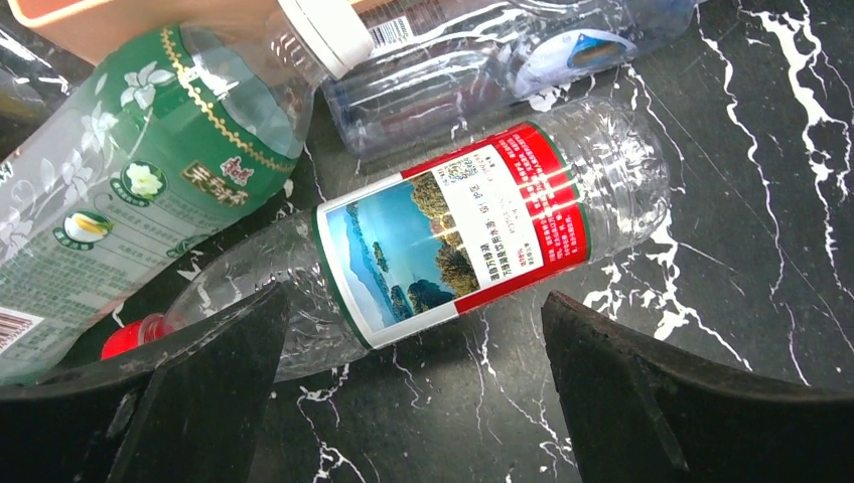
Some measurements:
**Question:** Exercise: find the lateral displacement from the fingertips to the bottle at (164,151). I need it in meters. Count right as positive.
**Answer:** -0.070

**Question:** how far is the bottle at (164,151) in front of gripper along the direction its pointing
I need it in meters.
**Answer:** 0.017

